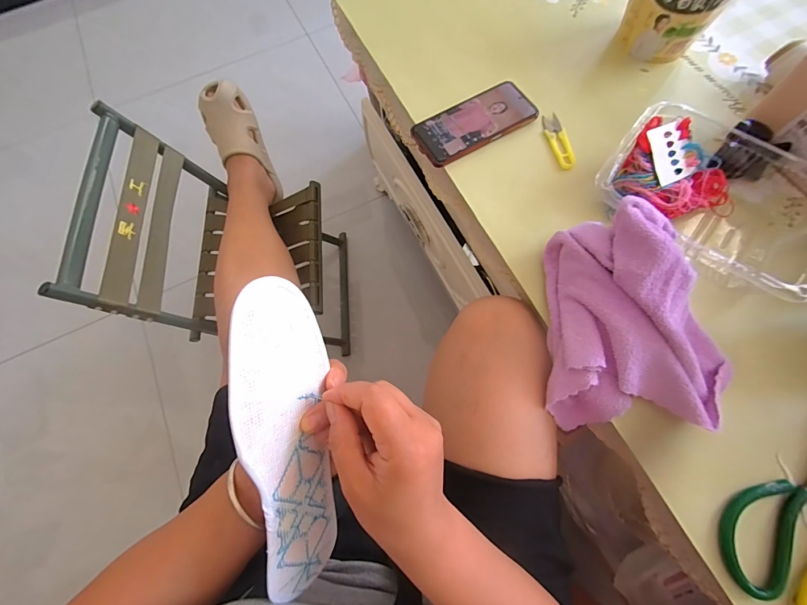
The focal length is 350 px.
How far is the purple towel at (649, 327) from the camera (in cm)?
36.7
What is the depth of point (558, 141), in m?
0.469
